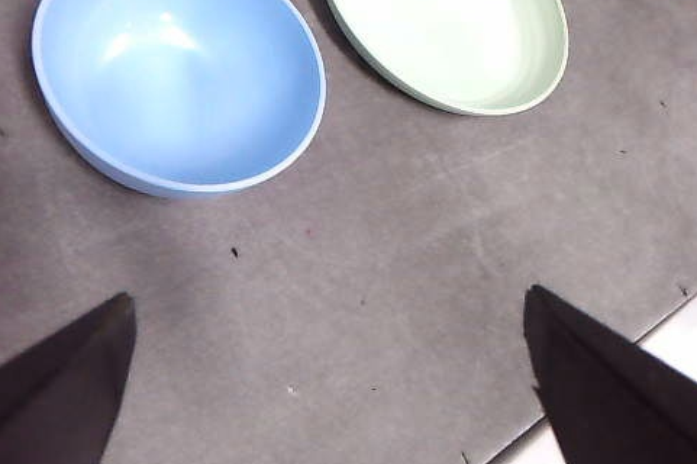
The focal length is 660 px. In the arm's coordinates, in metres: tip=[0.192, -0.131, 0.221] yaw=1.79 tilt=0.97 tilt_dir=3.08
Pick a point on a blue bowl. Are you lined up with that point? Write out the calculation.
Blue bowl: at (181, 73)
Going straight down, the gripper lands at: (163, 453)
Error right in the image ≈ -0.017 m, ignoring height (the point only appears right of the landing spot because of the viewpoint)
Error up in the image ≈ 0.186 m
Image right, in the arm's axes = (cos(yaw), sin(yaw)) = (cos(1.79), sin(1.79)) = (-0.217, 0.976)
Image up, in the arm's axes = (-sin(yaw), cos(yaw)) = (-0.976, -0.217)
Move = error right · image right + error up · image up = -0.017 · (-0.217, 0.976) + 0.186 · (-0.976, -0.217) = (-0.178, -0.057) m
Target = tip + move = (0.192, -0.131) + (-0.178, -0.057) = (0.014, -0.188) m
Length of the move = √((-0.178)² + (-0.057)²) = 0.187 m
Lined up (within 0.02 m)? 0.187 ≥ 0.02, so no
